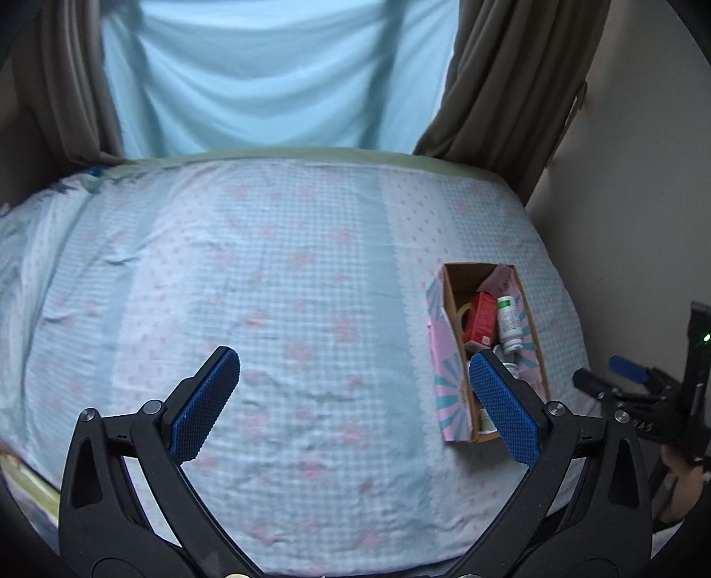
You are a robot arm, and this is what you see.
Estimate the real-world distance between the spot at pixel (261, 201) and the spot at pixel (280, 480).
1. 0.32m 2. 0.62m 3. 1.20m 4. 0.17m
2.
Estimate the real-world distance between the spot at pixel (138, 346) and the spot at pixel (492, 254).
1. 0.47m 2. 2.95m 3. 1.59m 4. 0.86m
4.
Estimate the real-world distance between the spot at pixel (185, 161) and the spot at pixel (575, 163).
1. 1.33m 2. 0.81m
1.
From this vantage point, how far off is the spot at pixel (261, 201)?
1. 1.36m 2. 0.66m
2.
Say whether the spot at pixel (492, 254) sits closer to the lens than the spot at pixel (345, 441) does.
1. No 2. Yes
1.
By what amount is the spot at pixel (575, 163) deeper than the spot at pixel (280, 480)?
1. 0.32m 2. 1.12m 3. 0.60m
1.
Depth estimate for the spot at pixel (185, 161), please.
1. 0.24m 2. 0.42m 3. 0.71m 4. 1.22m
3.
Please tell me the depth of the spot at pixel (138, 346) as seen from the camera.
1. 1.87m 2. 0.41m 3. 0.88m
2.
